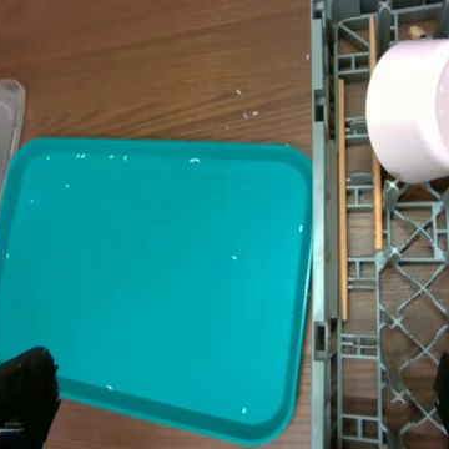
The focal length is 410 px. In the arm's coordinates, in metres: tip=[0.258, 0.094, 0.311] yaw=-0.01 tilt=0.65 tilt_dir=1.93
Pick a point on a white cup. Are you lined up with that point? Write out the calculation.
White cup: at (434, 99)
Going straight down, the gripper lands at: (327, 316)
Offset right in the image ≈ 0.082 m
Offset up in the image ≈ 0.153 m
Image right, in the arm's axes = (cos(yaw), sin(yaw)) = (cos(-0.01), sin(-0.01)) = (1.000, -0.010)
Image up, in the arm's axes = (-sin(yaw), cos(yaw)) = (0.010, 1.000)
Move = offset right * image right + offset up * image up = 0.082 * (1.000, -0.010) + 0.153 * (0.010, 1.000) = (0.084, 0.152) m
Goal = tip + move = (0.258, 0.094) + (0.084, 0.152) = (0.342, 0.246) m
Length of the move = sqrt(0.084^2 + 0.152^2) = 0.174 m
Lined up (within 0.02 m)? 0.174 >= 0.02, so no
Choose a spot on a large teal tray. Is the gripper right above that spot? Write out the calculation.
Large teal tray: at (146, 276)
Going straight down, the gripper lands at: (327, 316)
Offset right in the image ≈ -0.210 m
Offset up in the image ≈ 0.037 m
Image right, in the arm's axes = (cos(yaw), sin(yaw)) = (cos(-0.01), sin(-0.01)) = (1.000, -0.010)
Image up, in the arm's axes = (-sin(yaw), cos(yaw)) = (0.010, 1.000)
Move = offset right * image right + offset up * image up = -0.210 * (1.000, -0.010) + 0.037 * (0.010, 1.000) = (-0.210, 0.039) m
Goal = tip + move = (0.258, 0.094) + (-0.210, 0.039) = (0.048, 0.133) m
Length of the move = sqrt((-0.210)^2 + 0.039^2) = 0.214 m
Lined up (within 0.02 m)? 0.214 >= 0.02, so no
